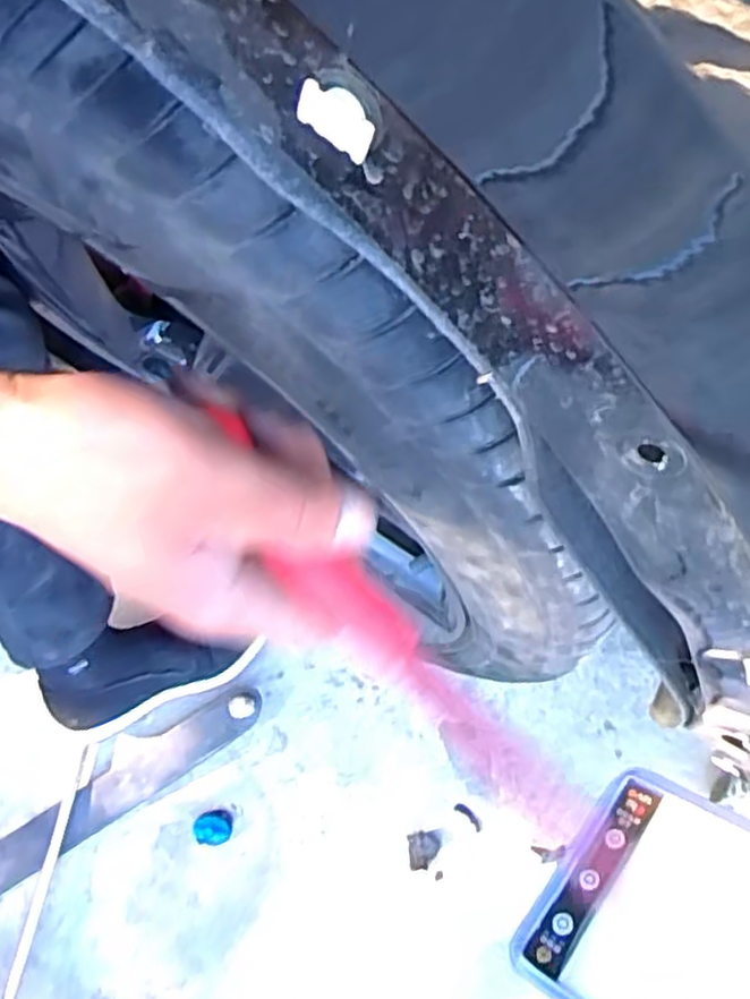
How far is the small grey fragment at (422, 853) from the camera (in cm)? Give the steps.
Edges: (423, 830), (423, 870)
True span ≈ 4.5 cm
Apparent span = 870 - 830 = 40 px
Focal length ≈ 800 px
Depth = focal length * true span / apparent span = 800 * 4.5 / 40 = 90.0 cm
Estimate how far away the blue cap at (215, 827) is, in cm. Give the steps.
Edges: (192, 827), (233, 827)
True span ≈ 4.6 cm
Apparent span = 233 - 192 = 41 px
Depth = focal length * true span / apparent span = 800 * 4.6 / 41 = 89.8 cm
